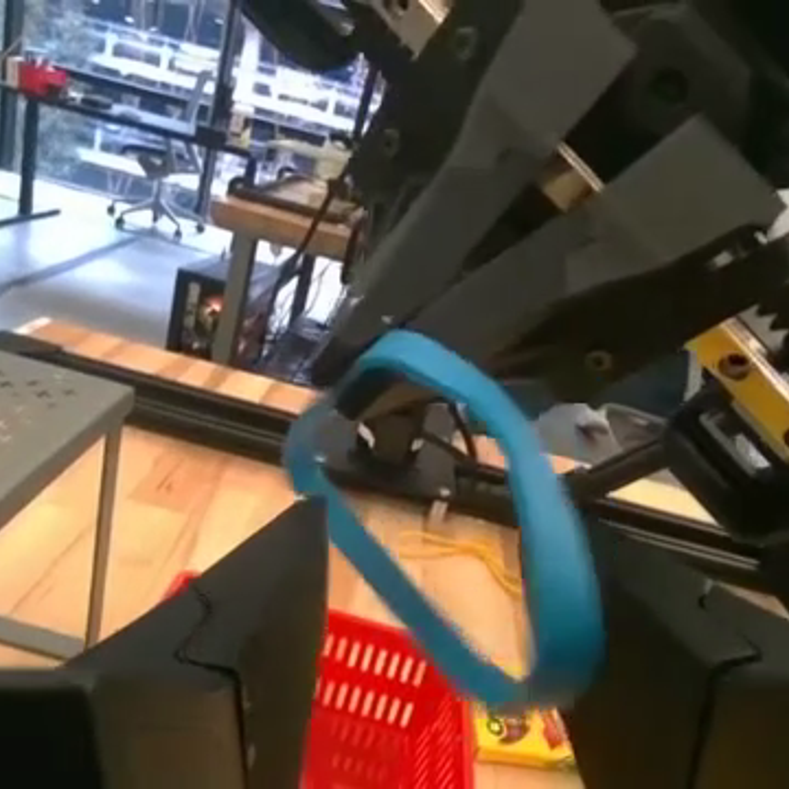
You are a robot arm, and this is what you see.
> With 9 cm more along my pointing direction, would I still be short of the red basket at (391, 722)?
Yep.
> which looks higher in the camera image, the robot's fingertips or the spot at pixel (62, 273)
The spot at pixel (62, 273).
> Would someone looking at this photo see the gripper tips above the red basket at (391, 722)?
Yep.
